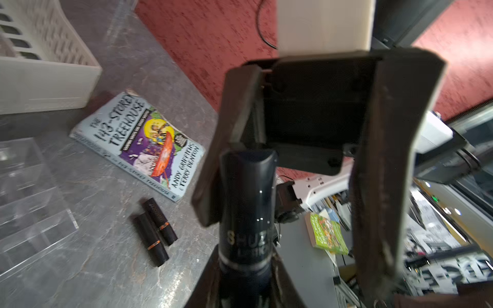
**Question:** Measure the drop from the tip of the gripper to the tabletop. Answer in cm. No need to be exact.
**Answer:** about 24 centimetres

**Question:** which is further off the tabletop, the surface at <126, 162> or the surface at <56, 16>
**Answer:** the surface at <56, 16>

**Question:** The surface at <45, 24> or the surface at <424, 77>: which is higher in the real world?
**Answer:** the surface at <424, 77>

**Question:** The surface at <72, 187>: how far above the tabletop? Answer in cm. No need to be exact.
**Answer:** about 0 centimetres

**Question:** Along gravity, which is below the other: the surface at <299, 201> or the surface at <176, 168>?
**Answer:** the surface at <176, 168>

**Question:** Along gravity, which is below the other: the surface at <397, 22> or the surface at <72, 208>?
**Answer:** the surface at <72, 208>

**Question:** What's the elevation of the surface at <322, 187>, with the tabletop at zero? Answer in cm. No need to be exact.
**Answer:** about 22 centimetres

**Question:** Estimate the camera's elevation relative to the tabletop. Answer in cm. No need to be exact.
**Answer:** about 31 centimetres

